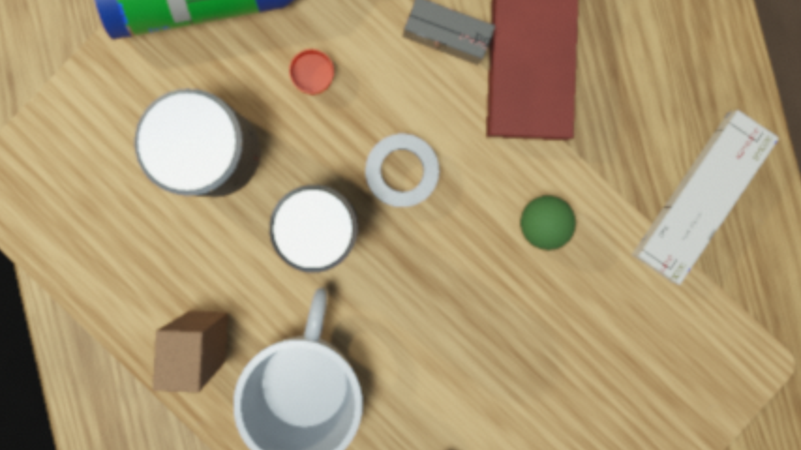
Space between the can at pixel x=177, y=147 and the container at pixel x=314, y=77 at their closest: 4 cm
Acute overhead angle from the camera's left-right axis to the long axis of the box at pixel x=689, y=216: 55°
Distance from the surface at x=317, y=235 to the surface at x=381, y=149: 14 cm
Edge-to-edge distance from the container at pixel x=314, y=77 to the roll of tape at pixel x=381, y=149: 5 cm
